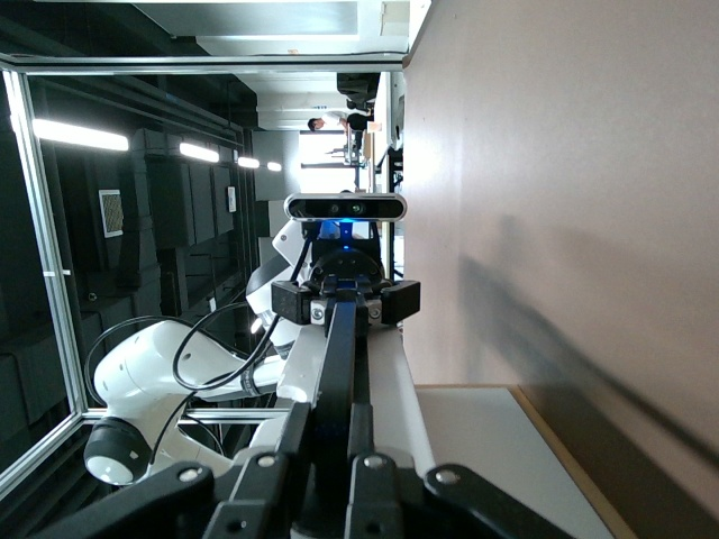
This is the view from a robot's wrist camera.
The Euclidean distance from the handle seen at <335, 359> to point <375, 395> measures 1.6 inches.
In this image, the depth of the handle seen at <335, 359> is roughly 7.3 inches.
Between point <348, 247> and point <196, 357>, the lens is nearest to point <348, 247>.
